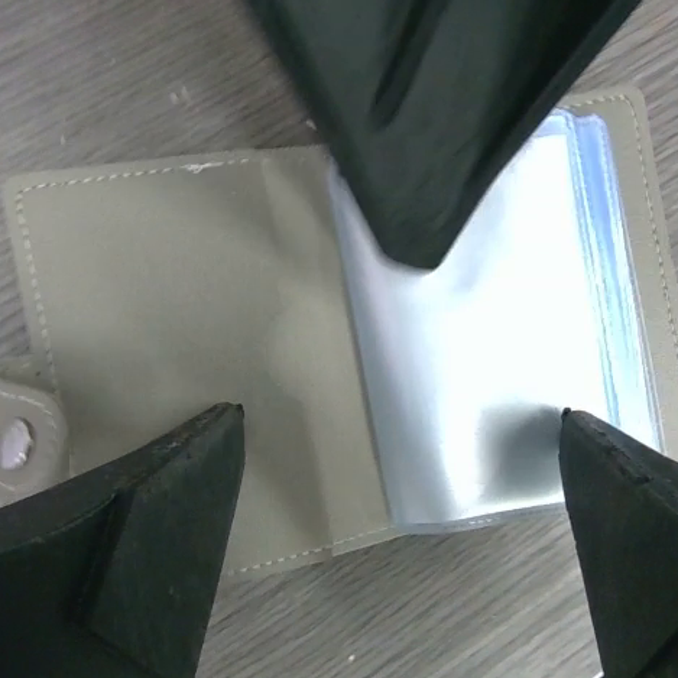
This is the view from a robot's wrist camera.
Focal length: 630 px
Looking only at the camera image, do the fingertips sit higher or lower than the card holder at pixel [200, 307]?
In the camera image, the fingertips appear lower than the card holder at pixel [200, 307].
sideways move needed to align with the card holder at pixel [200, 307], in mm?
Maybe 51 millimeters left.
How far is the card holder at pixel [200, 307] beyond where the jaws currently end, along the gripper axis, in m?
That'd be 0.028 meters.
